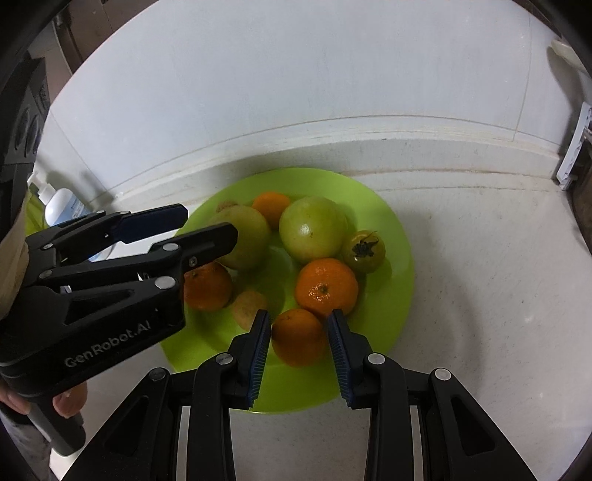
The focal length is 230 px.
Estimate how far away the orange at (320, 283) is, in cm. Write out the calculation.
Physical span: about 3.9 cm
Opposite edges: (300, 271), (354, 305)
Span in pixels = sqrt((354 - 300)^2 + (305 - 271)^2) = 64 px
Distance from the camera = focal length * physical span / span in pixels = 230 * 3.9 / 64 = 14.0 cm
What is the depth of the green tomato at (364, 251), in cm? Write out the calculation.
Physical span: about 2.6 cm
Opposite edges: (352, 236), (377, 268)
Span in pixels = sqrt((377 - 352)^2 + (268 - 236)^2) = 41 px
Distance from the camera = focal length * physical span / span in pixels = 230 * 2.6 / 41 = 14.6 cm
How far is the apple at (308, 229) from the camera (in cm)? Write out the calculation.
Physical span: about 4.7 cm
Opposite edges: (280, 236), (346, 220)
Span in pixels = sqrt((346 - 280)^2 + (236 - 220)^2) = 68 px
Distance from the camera = focal length * physical span / span in pixels = 230 * 4.7 / 68 = 15.9 cm
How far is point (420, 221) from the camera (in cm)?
18.5
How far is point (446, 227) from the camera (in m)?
0.176
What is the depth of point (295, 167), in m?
0.227
